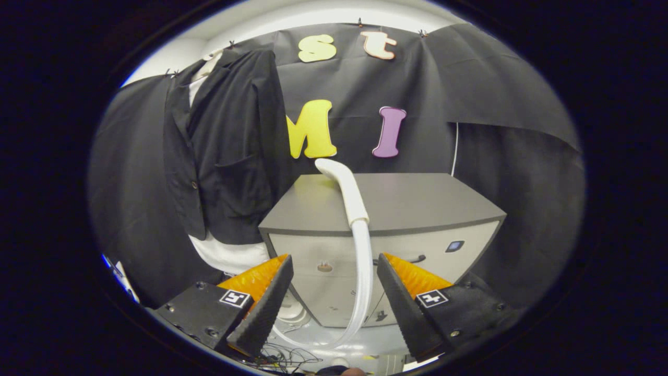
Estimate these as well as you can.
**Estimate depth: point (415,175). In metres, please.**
0.538 metres

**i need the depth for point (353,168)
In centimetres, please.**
82.4 centimetres

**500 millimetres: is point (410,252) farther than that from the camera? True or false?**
false

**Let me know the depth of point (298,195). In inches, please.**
15.9 inches

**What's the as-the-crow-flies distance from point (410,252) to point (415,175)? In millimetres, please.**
356 millimetres

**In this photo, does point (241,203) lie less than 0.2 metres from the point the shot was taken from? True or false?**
false

